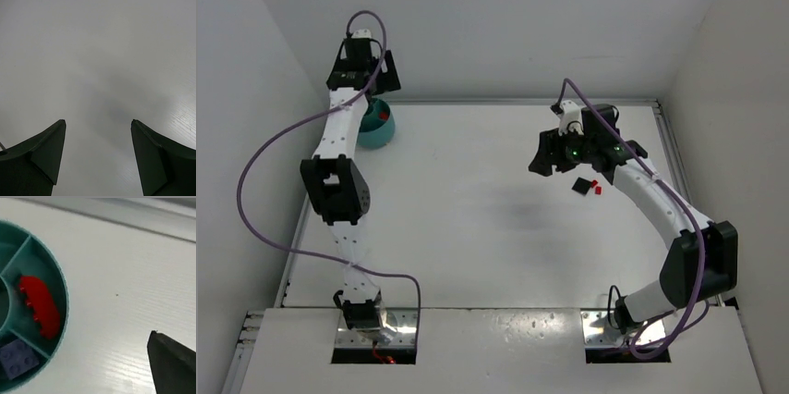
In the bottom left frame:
Q: please estimate depth for the red lego near (38, 302)
A: 31.3 cm.
Q: Grasp planning: width of the red lego near (38, 302)?
A: Around 2.3 cm across.
Q: length the red lego near (38, 302) please
A: My estimate is 6.4 cm.
